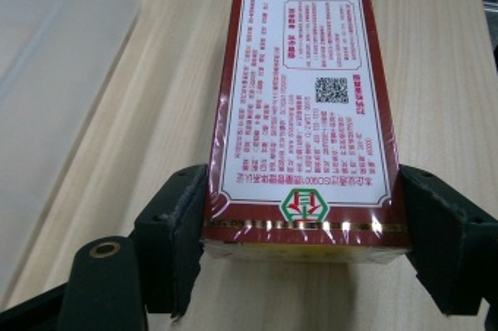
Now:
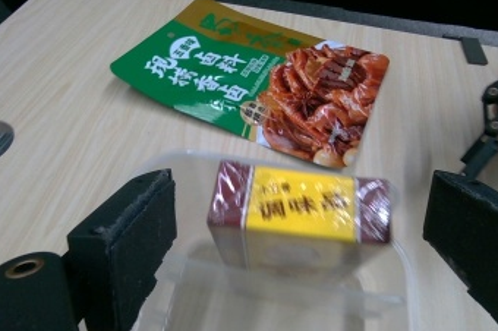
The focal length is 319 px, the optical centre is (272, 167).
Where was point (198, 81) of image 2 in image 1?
out of view
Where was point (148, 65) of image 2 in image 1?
out of view
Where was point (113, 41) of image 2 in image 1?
out of view
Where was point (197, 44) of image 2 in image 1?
out of view
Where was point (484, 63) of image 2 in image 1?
out of view
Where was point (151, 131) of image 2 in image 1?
out of view
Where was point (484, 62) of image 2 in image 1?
out of view
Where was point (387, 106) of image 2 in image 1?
out of view
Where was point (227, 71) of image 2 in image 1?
out of view
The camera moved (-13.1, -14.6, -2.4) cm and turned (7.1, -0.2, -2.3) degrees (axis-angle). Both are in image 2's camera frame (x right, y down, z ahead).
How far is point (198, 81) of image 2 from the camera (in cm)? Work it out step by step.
In image 1: out of view, so can't triangulate
Depth ≈ 29.4 cm
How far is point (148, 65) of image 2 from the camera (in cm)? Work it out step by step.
In image 1: out of view, so can't triangulate
Depth ≈ 29.7 cm
